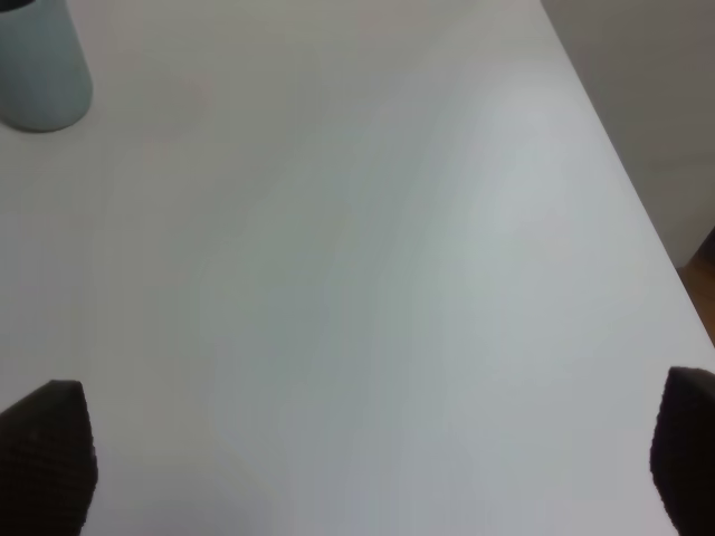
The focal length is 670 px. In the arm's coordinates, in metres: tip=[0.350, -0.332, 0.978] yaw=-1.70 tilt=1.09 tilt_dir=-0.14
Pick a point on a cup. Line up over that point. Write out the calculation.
Cup: at (39, 67)
Going straight down, the gripper lands: below the picture
Gap right in the picture ≈ -0.183 m
Gap up in the picture ≈ 0.291 m
Picture right, in the arm's axes = (cos(yaw), sin(yaw)) = (cos(-1.70), sin(-1.70)) = (-0.129, -0.992)
Picture up, in the arm's axes = (-sin(yaw), cos(yaw)) = (0.992, -0.129)
Move = gap right · picture right + gap up · picture up = -0.183 · (-0.129, -0.992) + 0.291 · (0.992, -0.129) = (0.312, 0.144) m
Target = tip + move = (0.350, -0.332) + (0.312, 0.144) = (0.662, -0.188) m
Distance to move = √(0.312² + 0.144²) = 0.344 m
Lined up to begin with (within 0.02 m)? 0.344 ≥ 0.02, so no
